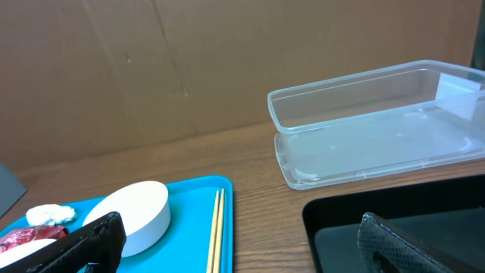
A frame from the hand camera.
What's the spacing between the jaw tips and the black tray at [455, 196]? Approximately 31.2 cm.
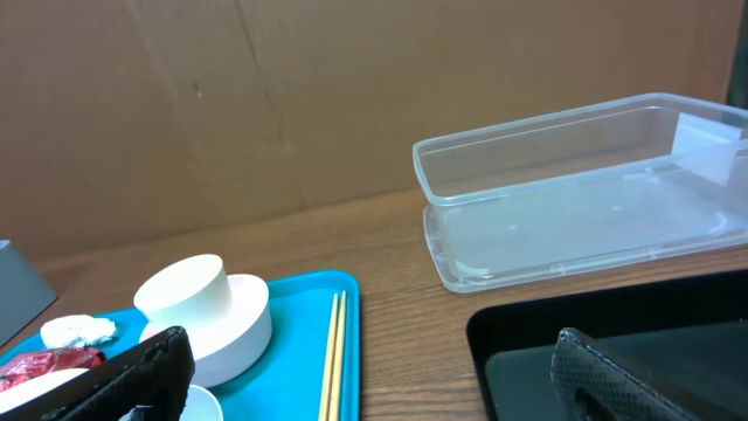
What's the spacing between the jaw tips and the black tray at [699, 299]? Approximately 30.8 cm.
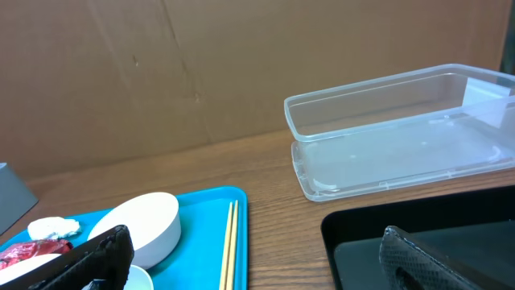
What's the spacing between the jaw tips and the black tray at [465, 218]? Approximately 30.5 cm.
